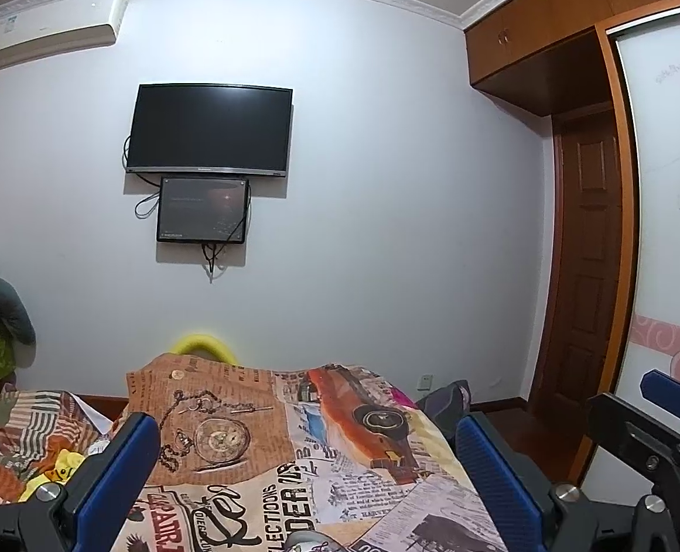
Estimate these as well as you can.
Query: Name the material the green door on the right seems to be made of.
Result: The door on the right is brown rather than green, and it looks like wood.
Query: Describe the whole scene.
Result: This is a room with pale walls, where two dark screens are mounted one above the other and an air conditioner is partly visible at the top left. In front is a surface covered in fabric printed with newspaper text, a pocket watch and an orange car, with blue and black gripper fingers at the lower edge. On the right are a brown door, wooden overhead cabinets and a white panel with a pink band.
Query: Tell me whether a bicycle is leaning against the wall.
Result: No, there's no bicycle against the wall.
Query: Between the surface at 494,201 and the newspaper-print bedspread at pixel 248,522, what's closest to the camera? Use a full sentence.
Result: Measured from the camera, the closer of the surface at 494,201 and the newspaper-print bedspread at pixel 248,522 is the newspaper-print bedspread at pixel 248,522.
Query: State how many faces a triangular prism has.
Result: A triangular prism has five faces: two triangles and three quadrilaterals.
